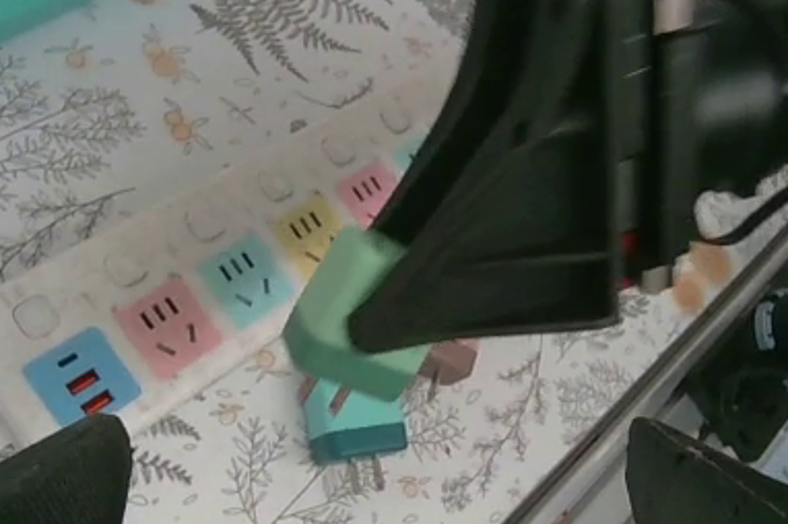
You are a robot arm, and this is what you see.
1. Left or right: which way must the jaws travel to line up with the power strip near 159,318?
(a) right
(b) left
(b)
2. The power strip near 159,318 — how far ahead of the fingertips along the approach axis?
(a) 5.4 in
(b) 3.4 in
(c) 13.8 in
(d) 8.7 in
(a)
